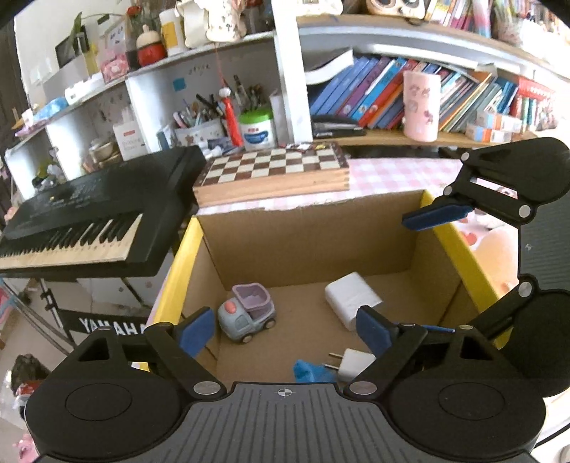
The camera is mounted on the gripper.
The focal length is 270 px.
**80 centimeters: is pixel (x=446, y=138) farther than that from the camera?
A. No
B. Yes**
A. No

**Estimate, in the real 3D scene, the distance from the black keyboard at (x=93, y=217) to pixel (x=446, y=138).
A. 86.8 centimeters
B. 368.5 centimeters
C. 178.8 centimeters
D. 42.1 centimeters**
A. 86.8 centimeters

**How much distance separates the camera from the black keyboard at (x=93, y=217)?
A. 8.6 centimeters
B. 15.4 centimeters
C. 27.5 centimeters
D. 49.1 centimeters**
D. 49.1 centimeters

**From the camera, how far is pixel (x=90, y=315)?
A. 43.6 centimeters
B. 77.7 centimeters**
B. 77.7 centimeters

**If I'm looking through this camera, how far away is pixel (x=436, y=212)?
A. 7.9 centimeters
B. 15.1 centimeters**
B. 15.1 centimeters

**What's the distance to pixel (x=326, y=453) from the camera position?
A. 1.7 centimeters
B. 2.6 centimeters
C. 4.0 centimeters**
C. 4.0 centimeters

